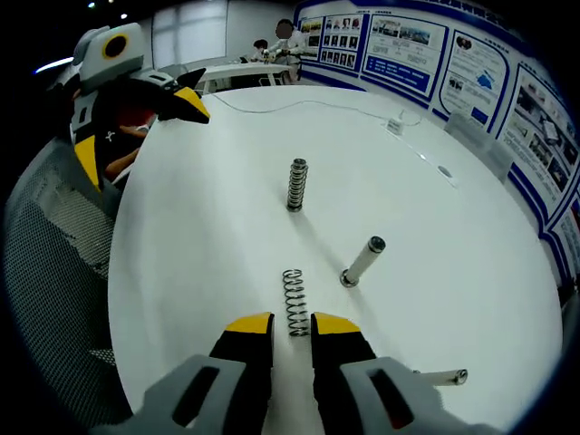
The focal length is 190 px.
Give the depth of the loose spring at [292, 303] relative to the camera. Give it in centimetres.

13.9

Give the depth of the spot at [311, 95] relative to the camera. Give it in centimetres.

54.6

Give the depth of the spot at [256, 179] relative to the camera. Give it in centimetres.

22.6

Give the depth of the spot at [180, 243] relative to the camera. Give it in centimetres.

16.1

